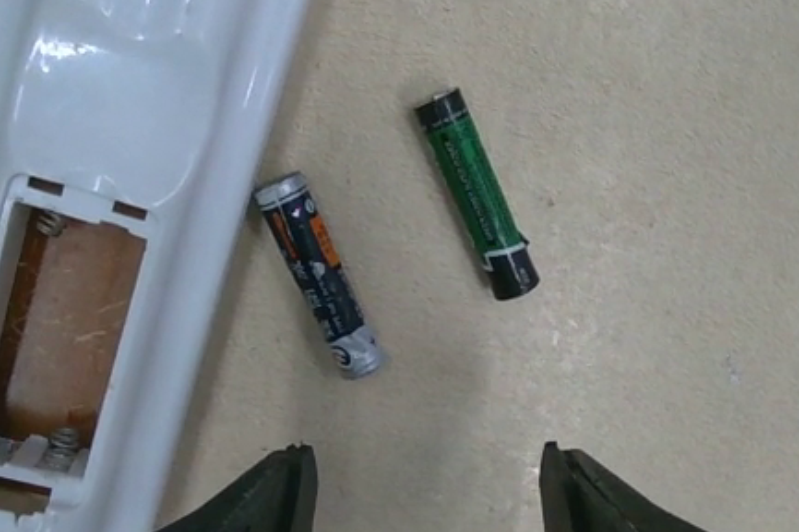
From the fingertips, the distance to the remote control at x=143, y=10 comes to 8.8 centimetres.
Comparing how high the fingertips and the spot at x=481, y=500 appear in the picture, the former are higher.
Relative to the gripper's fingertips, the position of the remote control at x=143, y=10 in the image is higher.
